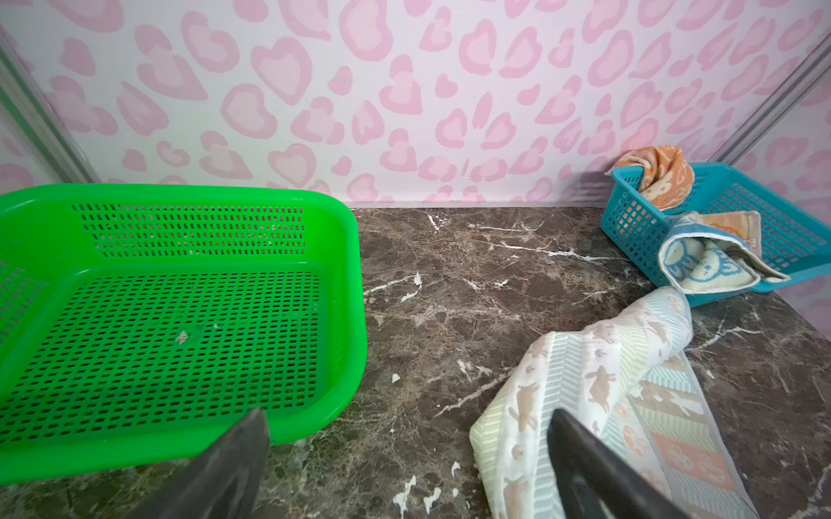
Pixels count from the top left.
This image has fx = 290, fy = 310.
How far ahead, along the approach direction, is the white chevron-and-animal towel @ (584, 381) from the gripper fingers? I need it in meters. -> 0.145 m
distance left right from fingers to the white chevron-and-animal towel @ (584, 381)? I need it in meters. -> 0.183 m to the right
